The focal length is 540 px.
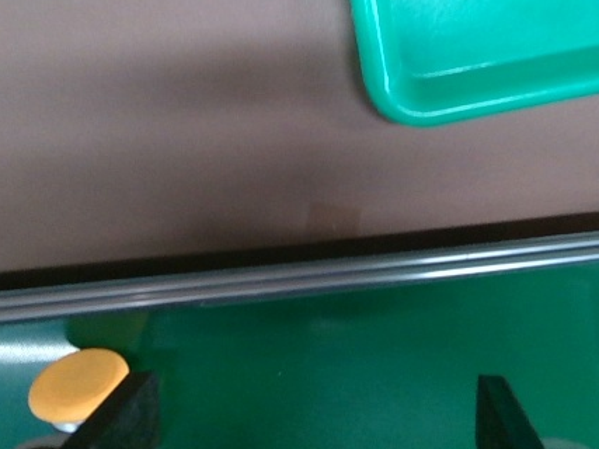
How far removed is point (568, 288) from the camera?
0.803 ft

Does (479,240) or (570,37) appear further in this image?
(479,240)

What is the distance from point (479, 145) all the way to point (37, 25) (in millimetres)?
234

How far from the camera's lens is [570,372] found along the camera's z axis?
262mm

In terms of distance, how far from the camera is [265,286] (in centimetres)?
25.4

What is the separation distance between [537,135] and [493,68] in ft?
0.157

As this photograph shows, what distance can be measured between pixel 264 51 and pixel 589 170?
0.632 ft

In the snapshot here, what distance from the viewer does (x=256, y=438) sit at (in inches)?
11.07

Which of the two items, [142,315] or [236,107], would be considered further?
[236,107]

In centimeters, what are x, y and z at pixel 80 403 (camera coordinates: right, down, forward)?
(-8.9, 7.3, 23.6)

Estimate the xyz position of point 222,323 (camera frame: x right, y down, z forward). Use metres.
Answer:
(-0.034, 0.045, 0.257)

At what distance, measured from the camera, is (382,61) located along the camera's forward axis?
9.88 inches

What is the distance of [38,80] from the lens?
284 mm

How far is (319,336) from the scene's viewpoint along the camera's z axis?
10.16 inches

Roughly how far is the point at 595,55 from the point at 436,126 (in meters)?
0.089

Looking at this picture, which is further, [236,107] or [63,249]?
[63,249]

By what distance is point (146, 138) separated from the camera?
294 mm

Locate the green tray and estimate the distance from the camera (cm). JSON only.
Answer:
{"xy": [494, 35], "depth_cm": 26.5}
